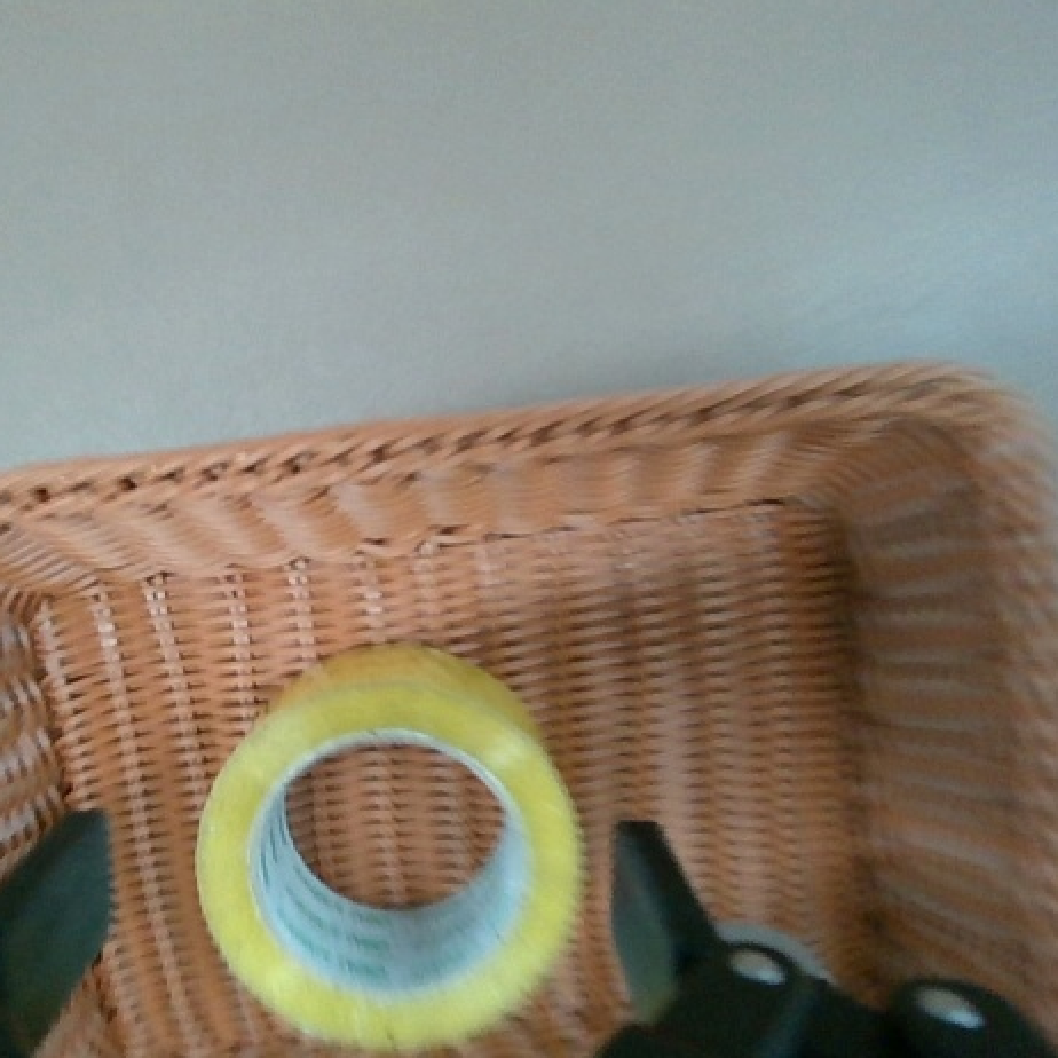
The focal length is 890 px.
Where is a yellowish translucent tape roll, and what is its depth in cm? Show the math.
Location: (358, 974)
Edge pixels: (250, 736), (543, 974)
Size in pixels = √((543 - 250)² + (974 - 736)²) = 377 px
Actual size ≈ 11.2 cm
Depth = focal length × actual size / size in pixels = 890 × 11.2 / 377 = 26.4 cm
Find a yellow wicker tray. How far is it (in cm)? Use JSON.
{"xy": [770, 605], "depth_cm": 29.8}
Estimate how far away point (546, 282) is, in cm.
30.0
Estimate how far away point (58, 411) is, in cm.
30.7
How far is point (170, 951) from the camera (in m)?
0.315
